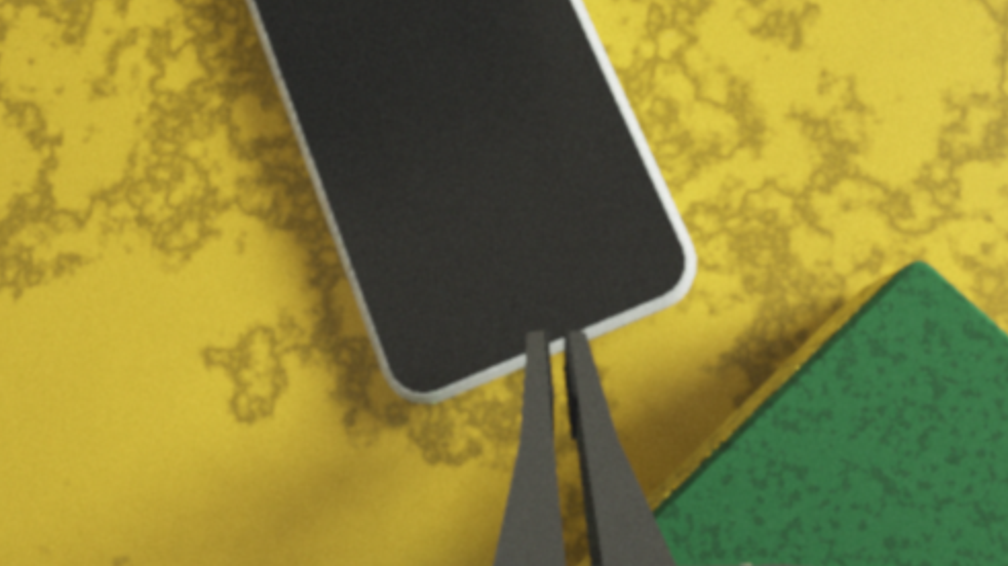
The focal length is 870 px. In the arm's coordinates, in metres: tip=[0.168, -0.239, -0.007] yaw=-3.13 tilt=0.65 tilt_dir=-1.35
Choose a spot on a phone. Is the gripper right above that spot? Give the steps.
Phone: pixel (442, 81)
Spot straight below the gripper: (564, 355)
Gap right in the picture ≈ -0.025 m
Gap up in the picture ≈ 0.061 m
Picture right, in the arm's axes = (cos(yaw), sin(yaw)) = (cos(-3.13), sin(-3.13)) = (-1.000, -0.012)
Picture up, in the arm's axes = (-sin(yaw), cos(yaw)) = (0.012, -1.000)
Move = gap right × picture right + gap up × picture up = -0.025 × (-1.000, -0.012) + 0.061 × (0.012, -1.000) = (0.026, -0.061) m
Goal = tip + move = (0.168, -0.239) + (0.026, -0.061) = (0.194, -0.300) m
Length of the move = √(0.026² + (-0.061)²) = 0.066 m
Lined up (within 0.02 m)? 0.066 ≥ 0.02, so no
